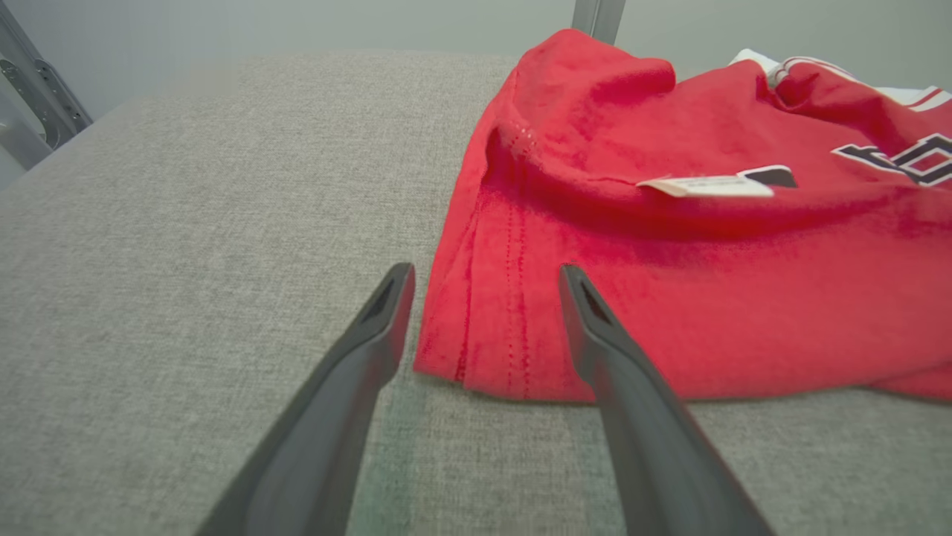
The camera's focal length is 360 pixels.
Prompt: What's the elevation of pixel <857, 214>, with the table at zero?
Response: Approximately 1.5 centimeters.

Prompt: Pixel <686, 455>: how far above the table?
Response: Approximately 4.7 centimeters.

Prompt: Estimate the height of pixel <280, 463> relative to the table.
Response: Approximately 4.8 centimeters.

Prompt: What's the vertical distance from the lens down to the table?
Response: Approximately 11.2 centimeters.

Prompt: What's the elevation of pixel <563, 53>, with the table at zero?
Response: Approximately 2.9 centimeters.

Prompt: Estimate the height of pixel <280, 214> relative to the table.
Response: Approximately 0.0 centimeters.

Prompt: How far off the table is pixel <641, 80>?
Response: Approximately 2.2 centimeters.

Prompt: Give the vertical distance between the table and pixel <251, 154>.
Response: Approximately 0.0 centimeters.

